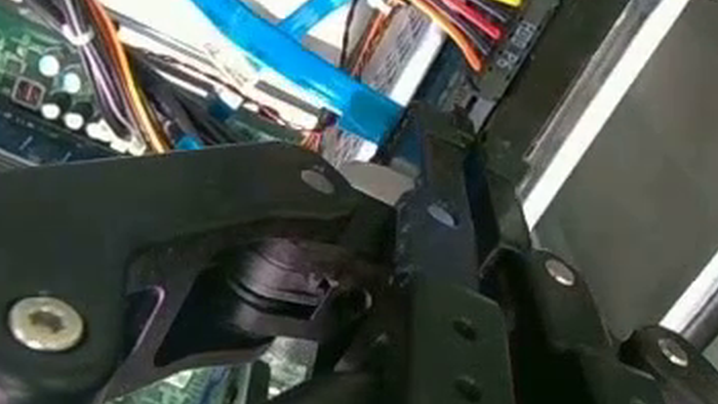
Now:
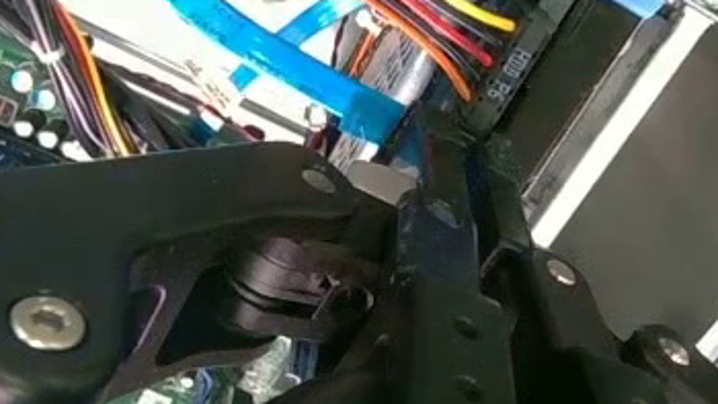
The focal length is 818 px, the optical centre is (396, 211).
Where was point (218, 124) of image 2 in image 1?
[236, 102]
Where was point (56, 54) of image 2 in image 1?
[86, 37]
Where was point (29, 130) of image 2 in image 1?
[56, 112]
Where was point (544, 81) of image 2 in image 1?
[547, 50]
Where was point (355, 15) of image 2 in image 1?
out of view
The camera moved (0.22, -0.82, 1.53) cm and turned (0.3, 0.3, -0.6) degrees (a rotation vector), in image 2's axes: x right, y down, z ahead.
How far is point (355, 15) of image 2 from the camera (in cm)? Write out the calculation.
Match in image 1: out of view, so can't triangulate
Depth ~ 23.8 cm
